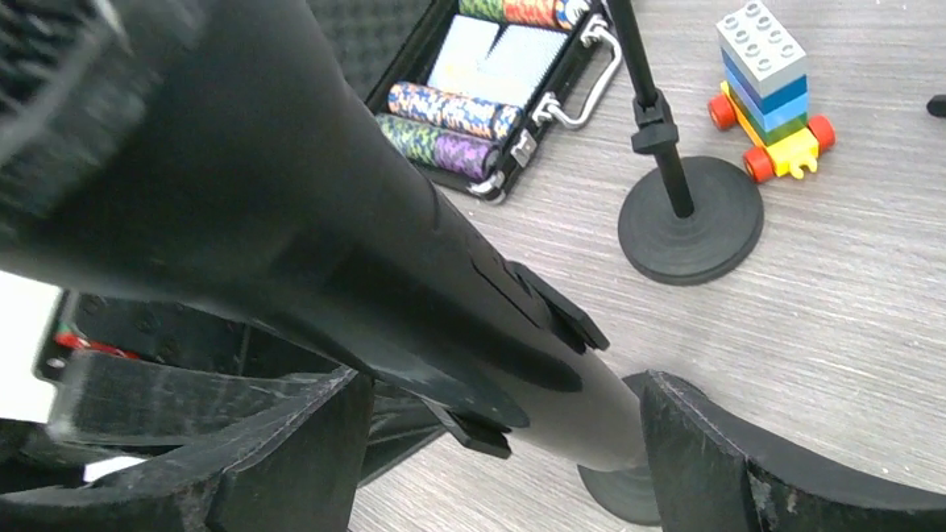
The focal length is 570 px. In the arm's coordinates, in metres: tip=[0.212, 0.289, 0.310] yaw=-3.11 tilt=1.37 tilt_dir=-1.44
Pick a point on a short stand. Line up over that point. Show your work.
Short stand: pixel (691, 213)
Where the gripper would land: (702, 514)
Error right in the image ≈ 0.028 m
Error up in the image ≈ 0.219 m
Image right, in the arm's axes = (cos(yaw), sin(yaw)) = (cos(-3.11), sin(-3.11)) = (-1.000, -0.032)
Image up, in the arm's axes = (-sin(yaw), cos(yaw)) = (0.032, -1.000)
Move = error right · image right + error up · image up = 0.028 · (-1.000, -0.032) + 0.219 · (0.032, -1.000) = (-0.021, -0.220) m
Target = tip + move = (0.212, 0.289) + (-0.021, -0.220) = (0.191, 0.069) m
Length of the move = √((-0.021)² + (-0.220)²) = 0.221 m
Already lined up (within 0.02 m)? 0.221 ≥ 0.02, so no
